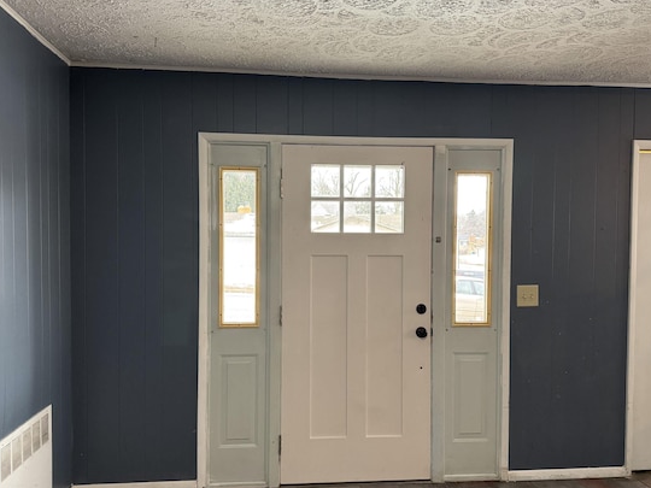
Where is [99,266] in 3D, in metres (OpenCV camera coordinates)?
(-1.29, 0.13, 3.02)

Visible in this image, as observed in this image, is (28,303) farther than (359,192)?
No

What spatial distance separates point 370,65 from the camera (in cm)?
302

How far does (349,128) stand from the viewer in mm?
3201

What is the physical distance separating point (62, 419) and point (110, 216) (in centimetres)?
114

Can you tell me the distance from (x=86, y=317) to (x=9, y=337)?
2.49ft

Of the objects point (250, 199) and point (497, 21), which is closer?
point (497, 21)

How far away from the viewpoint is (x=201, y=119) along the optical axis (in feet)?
10.2

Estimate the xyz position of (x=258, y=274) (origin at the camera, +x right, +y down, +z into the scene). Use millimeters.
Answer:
(-398, 180, 3156)

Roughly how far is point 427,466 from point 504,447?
0.49m

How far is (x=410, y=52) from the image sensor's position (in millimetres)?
2802

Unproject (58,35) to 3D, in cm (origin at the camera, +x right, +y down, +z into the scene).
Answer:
(-130, -101, 260)

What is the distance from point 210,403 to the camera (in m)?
3.10

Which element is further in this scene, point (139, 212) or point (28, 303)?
point (139, 212)

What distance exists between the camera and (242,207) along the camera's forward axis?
10.3ft

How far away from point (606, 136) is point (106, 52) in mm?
2976

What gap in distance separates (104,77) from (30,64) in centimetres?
56

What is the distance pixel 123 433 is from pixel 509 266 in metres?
2.49

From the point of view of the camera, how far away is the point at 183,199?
3.08 m

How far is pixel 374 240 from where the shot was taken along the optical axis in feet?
10.5

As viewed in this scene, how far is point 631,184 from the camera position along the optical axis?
3360 millimetres
